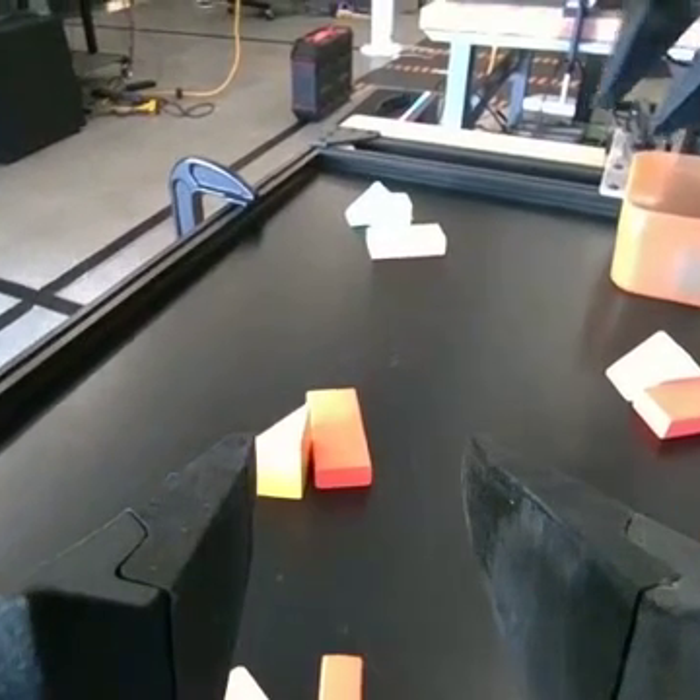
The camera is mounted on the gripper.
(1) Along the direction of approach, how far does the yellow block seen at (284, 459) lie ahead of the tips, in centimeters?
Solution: Around 18.4 cm.
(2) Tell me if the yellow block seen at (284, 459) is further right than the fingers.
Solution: No.
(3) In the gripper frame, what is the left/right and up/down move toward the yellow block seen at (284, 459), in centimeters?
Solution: 2.3 cm left, then 10.2 cm down.
